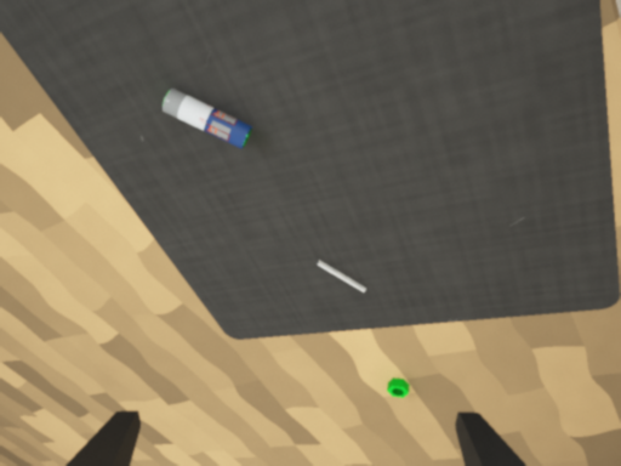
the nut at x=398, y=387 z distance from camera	0.42 m
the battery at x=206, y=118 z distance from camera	0.28 m
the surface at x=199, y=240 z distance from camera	0.37 m
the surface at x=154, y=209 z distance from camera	0.36 m
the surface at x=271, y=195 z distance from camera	0.33 m
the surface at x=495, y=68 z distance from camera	0.24 m
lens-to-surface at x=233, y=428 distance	0.56 m
